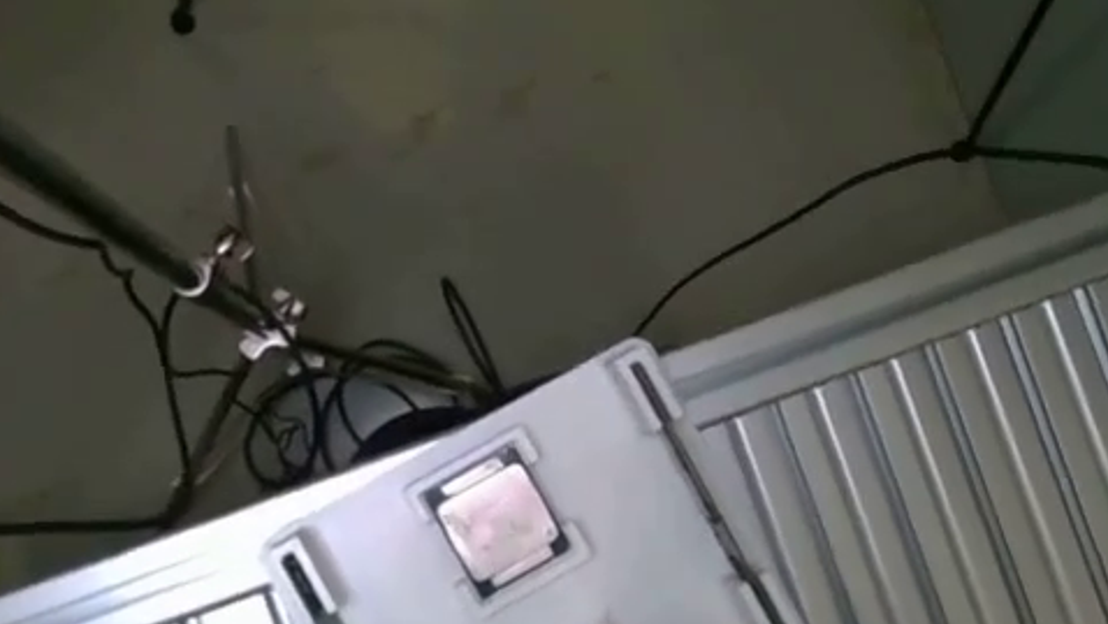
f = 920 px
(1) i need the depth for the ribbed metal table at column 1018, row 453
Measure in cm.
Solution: Around 42.4 cm.
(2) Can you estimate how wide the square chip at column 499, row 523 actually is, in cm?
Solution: I'd say 4.4 cm.
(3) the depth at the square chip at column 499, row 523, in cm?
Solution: 38.8 cm from the camera.
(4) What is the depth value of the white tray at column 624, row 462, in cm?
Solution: Roughly 40.5 cm from the viewpoint.
